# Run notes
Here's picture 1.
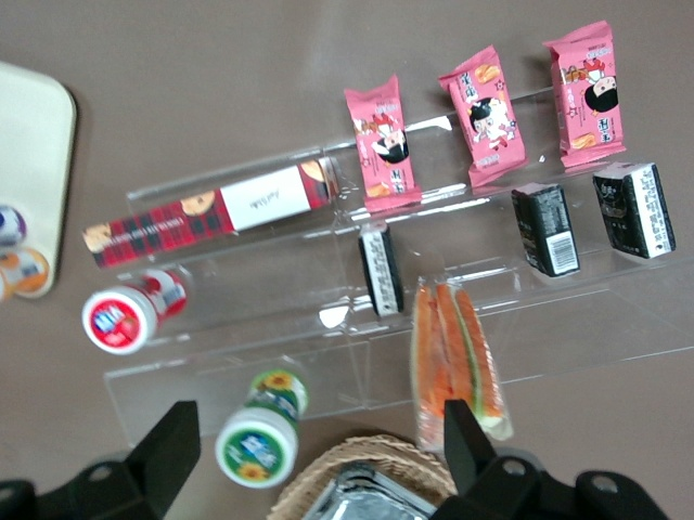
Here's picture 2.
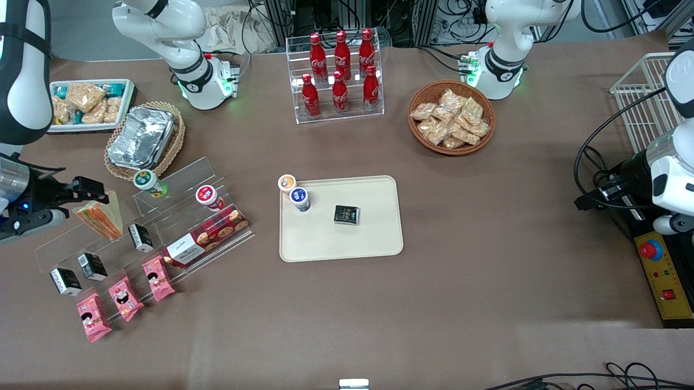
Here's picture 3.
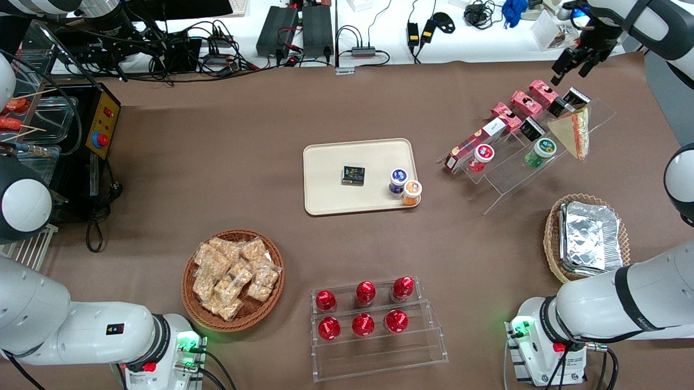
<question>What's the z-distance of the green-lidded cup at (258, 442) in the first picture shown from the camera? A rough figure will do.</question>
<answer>about 289 mm</answer>
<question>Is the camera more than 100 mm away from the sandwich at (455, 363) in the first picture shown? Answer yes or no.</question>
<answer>yes</answer>
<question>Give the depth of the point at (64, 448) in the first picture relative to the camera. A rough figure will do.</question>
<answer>about 574 mm</answer>
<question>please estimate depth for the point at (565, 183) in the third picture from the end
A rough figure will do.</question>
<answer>about 402 mm</answer>
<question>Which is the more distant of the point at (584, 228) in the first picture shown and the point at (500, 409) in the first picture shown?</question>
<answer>the point at (584, 228) in the first picture shown</answer>
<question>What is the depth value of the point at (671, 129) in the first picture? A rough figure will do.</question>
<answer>about 444 mm</answer>
